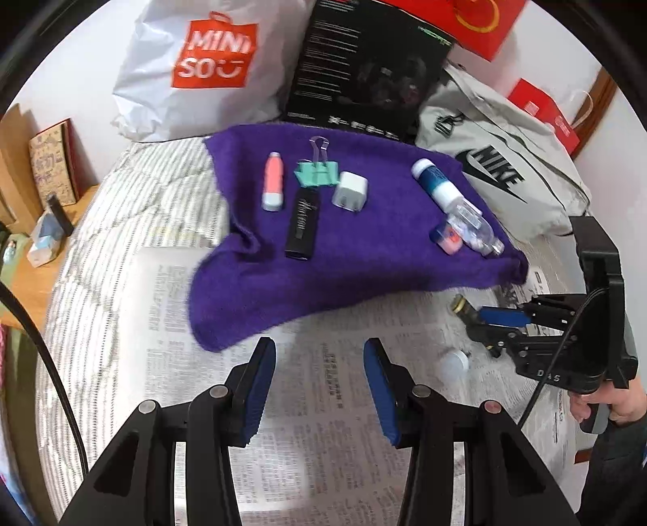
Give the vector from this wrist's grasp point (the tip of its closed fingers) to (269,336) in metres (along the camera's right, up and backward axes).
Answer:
(-0.034, -0.003, -0.034)

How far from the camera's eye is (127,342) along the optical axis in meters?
0.13

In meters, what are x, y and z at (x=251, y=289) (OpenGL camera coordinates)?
(-0.039, -0.005, -0.139)

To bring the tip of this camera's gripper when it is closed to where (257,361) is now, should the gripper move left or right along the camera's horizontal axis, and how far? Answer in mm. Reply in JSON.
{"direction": "left", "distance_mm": 25}

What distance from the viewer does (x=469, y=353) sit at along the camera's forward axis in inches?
7.79

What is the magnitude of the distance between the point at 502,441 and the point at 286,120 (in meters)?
0.41

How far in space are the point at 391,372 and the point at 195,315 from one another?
4.43 inches

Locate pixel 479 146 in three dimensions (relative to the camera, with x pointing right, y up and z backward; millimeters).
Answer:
(257, 217, -294)

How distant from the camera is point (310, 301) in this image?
16.8 centimetres

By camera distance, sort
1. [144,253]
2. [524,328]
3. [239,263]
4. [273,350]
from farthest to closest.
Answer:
[524,328] > [144,253] > [239,263] > [273,350]

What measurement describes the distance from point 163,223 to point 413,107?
1.263 ft

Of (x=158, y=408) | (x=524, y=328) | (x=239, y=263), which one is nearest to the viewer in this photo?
(x=158, y=408)

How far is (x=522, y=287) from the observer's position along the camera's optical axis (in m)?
0.27

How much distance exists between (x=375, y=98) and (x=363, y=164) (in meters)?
0.12

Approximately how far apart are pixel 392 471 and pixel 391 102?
1.452 feet

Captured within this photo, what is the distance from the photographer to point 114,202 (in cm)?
18.4

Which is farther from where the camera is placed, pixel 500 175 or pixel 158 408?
pixel 500 175

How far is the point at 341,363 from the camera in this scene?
0.550 ft

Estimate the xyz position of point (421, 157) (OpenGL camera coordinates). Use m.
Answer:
(0.150, 0.183, -0.312)

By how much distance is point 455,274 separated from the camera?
0.20 m

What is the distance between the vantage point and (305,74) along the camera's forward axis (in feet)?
0.83

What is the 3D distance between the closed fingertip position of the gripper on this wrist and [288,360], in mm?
41

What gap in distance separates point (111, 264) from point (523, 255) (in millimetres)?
443

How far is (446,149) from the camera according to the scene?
333mm

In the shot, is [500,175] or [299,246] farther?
[500,175]

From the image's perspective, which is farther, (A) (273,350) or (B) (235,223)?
(B) (235,223)

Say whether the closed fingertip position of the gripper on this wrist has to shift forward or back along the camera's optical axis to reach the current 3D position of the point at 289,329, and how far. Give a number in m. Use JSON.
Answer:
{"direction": "forward", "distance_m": 0.040}
